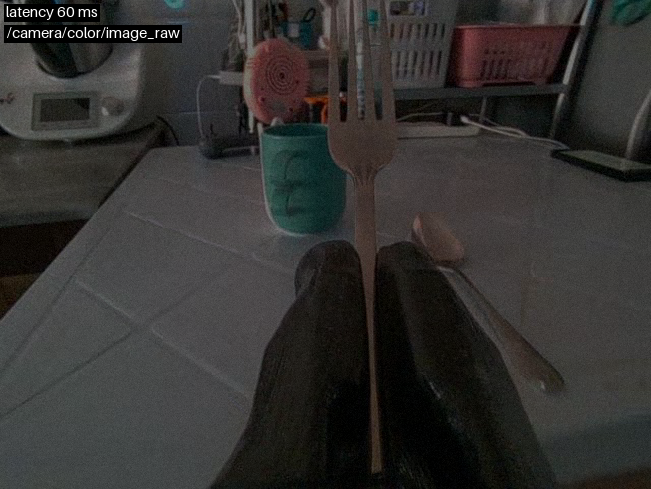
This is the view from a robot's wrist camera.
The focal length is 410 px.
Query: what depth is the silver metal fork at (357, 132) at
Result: The range from the camera to the silver metal fork at (357, 132) is 13.0 cm.
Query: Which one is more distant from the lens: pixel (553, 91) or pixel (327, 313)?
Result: Between pixel (553, 91) and pixel (327, 313), the object deeper in the scene is pixel (553, 91).
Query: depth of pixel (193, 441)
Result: The camera depth at pixel (193, 441) is 18.2 cm.
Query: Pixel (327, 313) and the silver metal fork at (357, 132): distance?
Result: The vector from pixel (327, 313) to the silver metal fork at (357, 132) has a length of 7.7 cm.
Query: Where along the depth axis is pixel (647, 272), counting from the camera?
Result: From the viewpoint of this photo, pixel (647, 272) is 31.6 cm away.
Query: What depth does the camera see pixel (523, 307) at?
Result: The camera is separated from pixel (523, 307) by 27.3 cm.
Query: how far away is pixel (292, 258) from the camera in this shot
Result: As far as I can tell, pixel (292, 258) is 33.6 cm from the camera.
